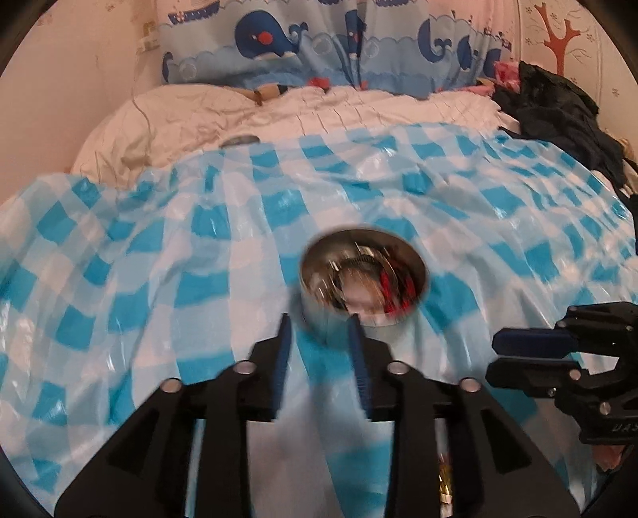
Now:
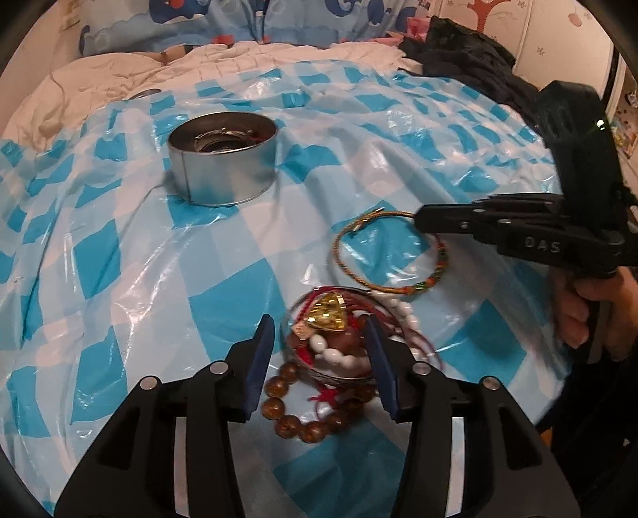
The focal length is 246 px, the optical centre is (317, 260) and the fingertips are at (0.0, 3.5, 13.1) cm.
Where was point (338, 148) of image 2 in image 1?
[476, 287]
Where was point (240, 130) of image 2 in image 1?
[375, 248]
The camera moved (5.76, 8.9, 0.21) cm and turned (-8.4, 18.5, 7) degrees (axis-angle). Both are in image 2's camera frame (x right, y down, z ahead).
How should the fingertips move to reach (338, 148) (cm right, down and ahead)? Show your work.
Same point in image 1: (476, 287)
Lens distortion: too large to triangulate
Depth ≈ 22.5 cm
Right of the camera ≈ 2.1 cm
Down from the camera ≈ -11.0 cm
Offset = (right, down, depth) − fingertips = (2.1, -11.0, 22.5) − (0.0, 3.5, 13.1) = (2.1, -14.5, 9.4) cm
Between the fingers? no
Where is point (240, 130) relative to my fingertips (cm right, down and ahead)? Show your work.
Same point in image 1: (375, 248)
Lens distortion: too large to triangulate
Depth ≈ 21.6 cm
Right of the camera ≈ -7.8 cm
Down from the camera ≈ -13.1 cm
Offset = (right, down, depth) − fingertips = (-7.8, -13.1, 21.6) − (0.0, 3.5, 13.1) = (-7.8, -16.6, 8.5) cm
Between the fingers? no
